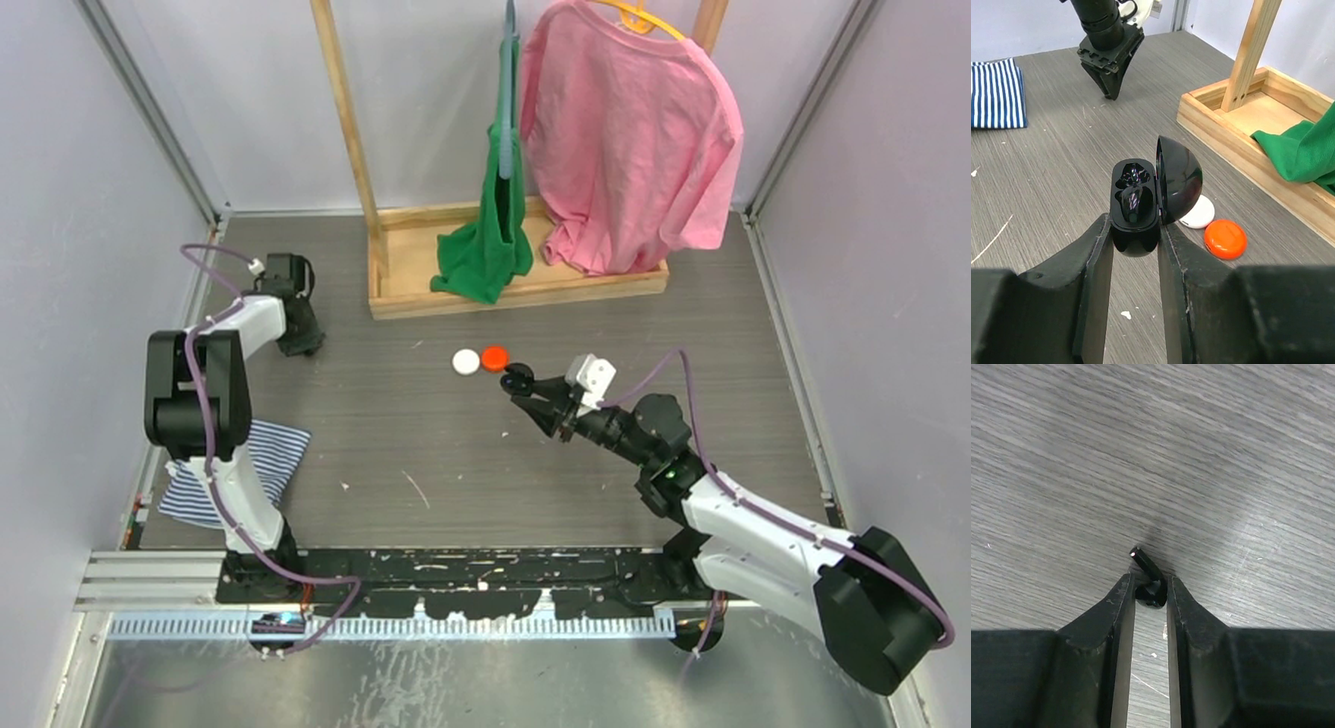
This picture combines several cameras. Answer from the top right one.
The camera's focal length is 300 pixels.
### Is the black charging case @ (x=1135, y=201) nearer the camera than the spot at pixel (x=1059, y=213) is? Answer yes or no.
Yes.

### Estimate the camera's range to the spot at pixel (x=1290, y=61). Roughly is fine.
Approximately 64 cm.

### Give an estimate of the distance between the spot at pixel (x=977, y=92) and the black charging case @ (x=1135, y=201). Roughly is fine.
Approximately 49 cm.

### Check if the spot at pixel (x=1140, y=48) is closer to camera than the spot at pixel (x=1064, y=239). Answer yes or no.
No.

